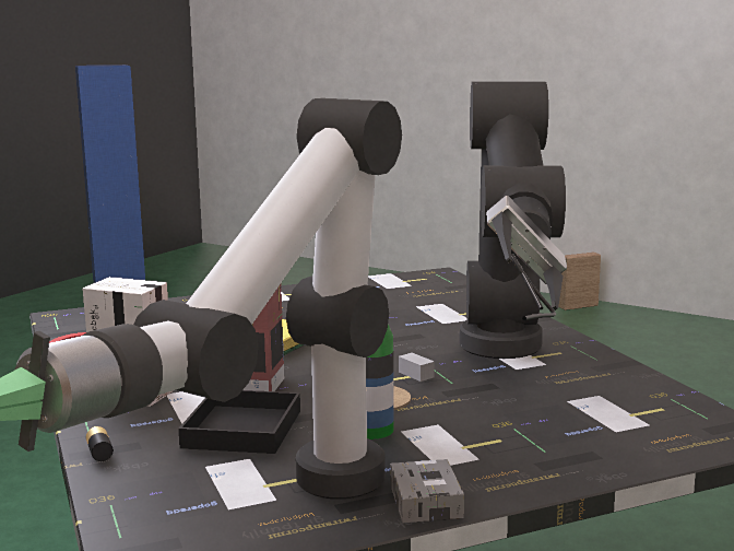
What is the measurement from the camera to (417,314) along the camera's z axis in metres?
1.761

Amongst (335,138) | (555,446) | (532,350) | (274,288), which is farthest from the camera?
(532,350)

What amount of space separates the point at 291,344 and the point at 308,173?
24.91 inches

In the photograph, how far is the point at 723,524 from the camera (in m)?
2.292

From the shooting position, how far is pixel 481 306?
151.5 centimetres

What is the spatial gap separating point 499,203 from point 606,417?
0.328 metres

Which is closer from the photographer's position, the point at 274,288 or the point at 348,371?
the point at 274,288

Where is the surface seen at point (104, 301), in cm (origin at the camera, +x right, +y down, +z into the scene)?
(-36.0, 3.5, 133.0)

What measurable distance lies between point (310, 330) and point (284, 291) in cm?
87.9

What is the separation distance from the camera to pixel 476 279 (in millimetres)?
1516

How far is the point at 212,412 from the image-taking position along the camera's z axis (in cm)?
131.6

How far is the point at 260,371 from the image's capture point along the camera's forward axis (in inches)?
53.97

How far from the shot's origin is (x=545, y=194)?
1329mm

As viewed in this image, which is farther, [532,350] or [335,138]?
[532,350]

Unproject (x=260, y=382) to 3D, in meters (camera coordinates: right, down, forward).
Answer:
(-0.152, 0.152, 1.375)

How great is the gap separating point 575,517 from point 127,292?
25.94 inches

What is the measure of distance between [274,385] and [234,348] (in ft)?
1.797

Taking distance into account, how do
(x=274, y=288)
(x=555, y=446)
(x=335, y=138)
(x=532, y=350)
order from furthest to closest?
(x=532, y=350), (x=555, y=446), (x=335, y=138), (x=274, y=288)

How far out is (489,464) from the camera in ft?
3.793

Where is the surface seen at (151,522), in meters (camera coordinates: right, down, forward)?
(-0.231, 0.264, 1.035)

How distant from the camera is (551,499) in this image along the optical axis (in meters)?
1.068

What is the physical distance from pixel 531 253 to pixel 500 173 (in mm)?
171
